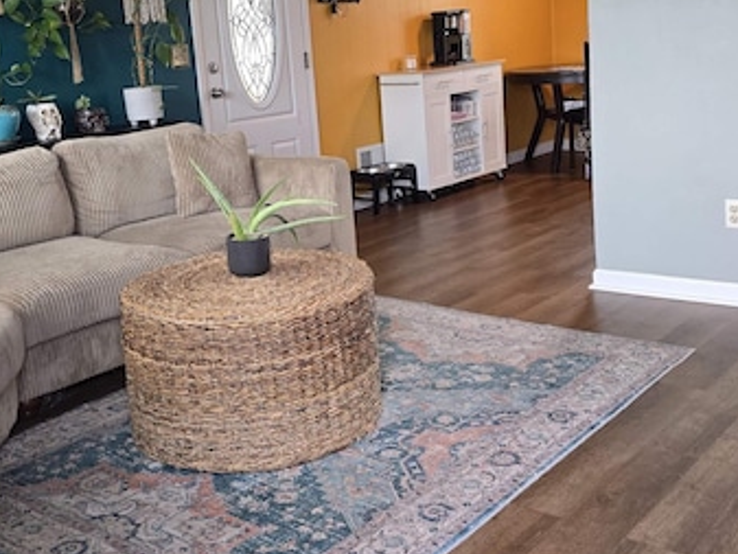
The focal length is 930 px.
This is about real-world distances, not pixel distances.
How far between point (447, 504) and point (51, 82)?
292 cm

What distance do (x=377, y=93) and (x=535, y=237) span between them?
5.94 feet

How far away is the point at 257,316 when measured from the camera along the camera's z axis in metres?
2.41

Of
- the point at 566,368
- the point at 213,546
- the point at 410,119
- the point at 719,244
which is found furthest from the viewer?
the point at 410,119

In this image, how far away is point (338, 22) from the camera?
581 centimetres

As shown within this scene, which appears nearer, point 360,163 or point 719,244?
point 719,244

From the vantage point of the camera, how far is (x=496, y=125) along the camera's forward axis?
6.76 m

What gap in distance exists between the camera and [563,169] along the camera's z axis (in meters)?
7.12

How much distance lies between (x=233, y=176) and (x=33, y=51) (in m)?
1.04

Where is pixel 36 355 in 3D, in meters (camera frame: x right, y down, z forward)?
(-1.05, 0.25, 2.95)

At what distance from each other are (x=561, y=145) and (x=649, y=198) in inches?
142

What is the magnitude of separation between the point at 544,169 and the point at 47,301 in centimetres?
496

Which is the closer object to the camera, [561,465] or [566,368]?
[561,465]

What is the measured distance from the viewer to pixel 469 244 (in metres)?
4.93

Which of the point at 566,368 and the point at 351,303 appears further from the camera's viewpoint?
the point at 566,368

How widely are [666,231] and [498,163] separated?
311 cm

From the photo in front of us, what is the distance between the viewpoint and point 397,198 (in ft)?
20.5

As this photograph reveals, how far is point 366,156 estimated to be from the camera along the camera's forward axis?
243 inches

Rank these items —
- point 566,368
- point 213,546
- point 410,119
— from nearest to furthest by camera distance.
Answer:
point 213,546
point 566,368
point 410,119

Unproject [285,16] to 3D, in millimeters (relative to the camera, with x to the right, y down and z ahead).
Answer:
(-492, -1543, 5369)

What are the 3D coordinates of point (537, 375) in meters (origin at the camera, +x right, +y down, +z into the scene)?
(0.55, 0.32, 3.07)

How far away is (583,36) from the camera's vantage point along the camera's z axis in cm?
788

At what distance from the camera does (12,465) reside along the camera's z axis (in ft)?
8.79
